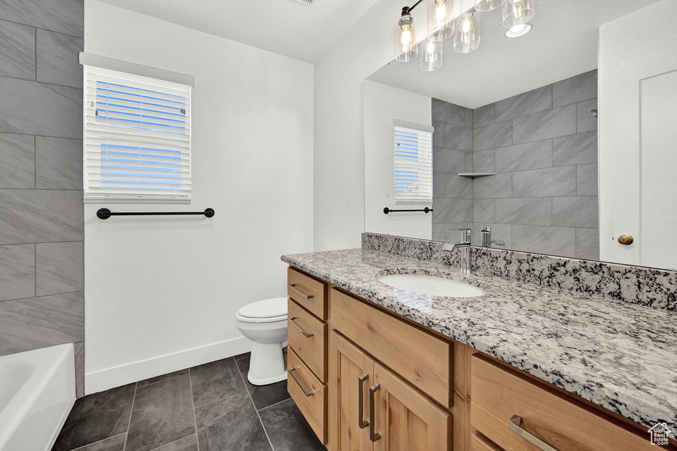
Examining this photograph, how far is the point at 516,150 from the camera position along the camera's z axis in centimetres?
110

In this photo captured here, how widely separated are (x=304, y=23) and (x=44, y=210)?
1996mm

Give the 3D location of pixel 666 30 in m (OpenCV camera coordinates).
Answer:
(0.84, -0.50, 0.75)

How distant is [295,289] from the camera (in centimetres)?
152

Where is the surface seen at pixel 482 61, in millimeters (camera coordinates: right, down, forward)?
(607, -692, 1237)

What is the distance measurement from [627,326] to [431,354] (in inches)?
16.3

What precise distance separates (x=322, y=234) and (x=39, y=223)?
176cm

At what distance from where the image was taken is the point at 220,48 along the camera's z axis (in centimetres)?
219

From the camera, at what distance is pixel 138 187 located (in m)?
1.90

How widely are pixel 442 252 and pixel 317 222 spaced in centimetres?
138

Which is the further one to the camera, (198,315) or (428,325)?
(198,315)

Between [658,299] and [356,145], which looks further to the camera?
[356,145]

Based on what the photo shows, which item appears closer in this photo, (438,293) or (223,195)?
(438,293)

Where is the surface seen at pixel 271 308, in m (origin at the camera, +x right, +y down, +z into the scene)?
(-0.47, 0.58, 2.04)

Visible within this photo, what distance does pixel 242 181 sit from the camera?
229 cm

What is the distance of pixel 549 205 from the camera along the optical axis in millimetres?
1007

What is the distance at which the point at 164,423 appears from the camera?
1.56 meters

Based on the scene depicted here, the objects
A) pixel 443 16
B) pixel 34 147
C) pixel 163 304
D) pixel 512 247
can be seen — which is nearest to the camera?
pixel 512 247

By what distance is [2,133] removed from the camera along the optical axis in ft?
5.23

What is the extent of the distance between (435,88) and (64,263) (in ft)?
7.58

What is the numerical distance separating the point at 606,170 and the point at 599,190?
59 millimetres

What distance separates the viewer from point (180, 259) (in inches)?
82.6

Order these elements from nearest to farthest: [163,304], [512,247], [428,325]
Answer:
[428,325]
[512,247]
[163,304]
